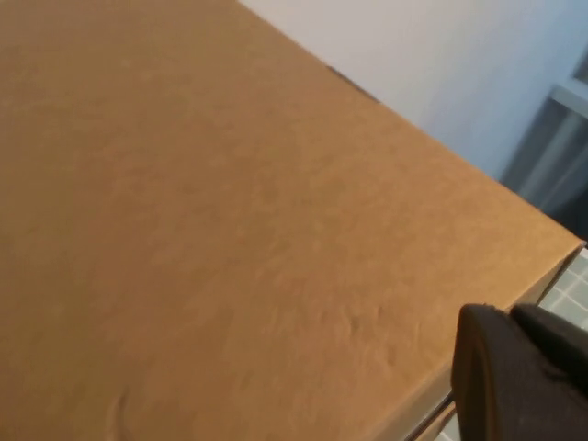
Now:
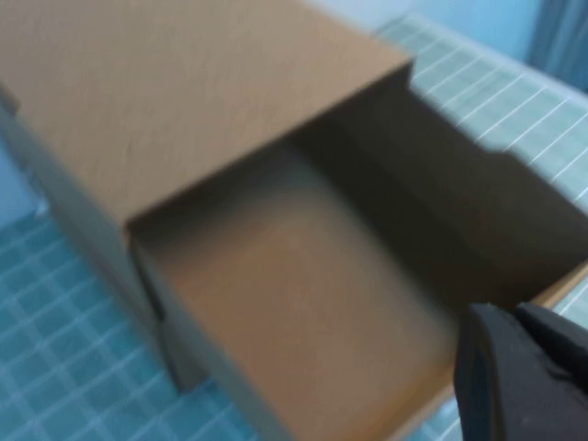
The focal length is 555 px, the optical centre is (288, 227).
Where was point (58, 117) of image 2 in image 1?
out of view
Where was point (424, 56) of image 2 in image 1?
hidden
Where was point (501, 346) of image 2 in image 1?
on the gripper
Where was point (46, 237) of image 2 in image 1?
out of view
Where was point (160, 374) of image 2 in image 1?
out of view
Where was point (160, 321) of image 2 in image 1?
out of view
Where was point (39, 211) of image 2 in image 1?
out of view
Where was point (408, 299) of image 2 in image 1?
out of view
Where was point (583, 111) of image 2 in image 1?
out of view
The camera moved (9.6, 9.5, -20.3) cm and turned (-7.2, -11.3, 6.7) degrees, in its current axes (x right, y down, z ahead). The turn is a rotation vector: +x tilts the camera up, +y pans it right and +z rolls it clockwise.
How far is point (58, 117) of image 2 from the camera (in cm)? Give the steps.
Match in image 1: out of view, so can't triangulate
Depth by eye: about 40.2 cm
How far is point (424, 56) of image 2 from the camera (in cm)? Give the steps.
Match in image 1: hidden, so can't triangulate
Depth by eye: about 91.1 cm
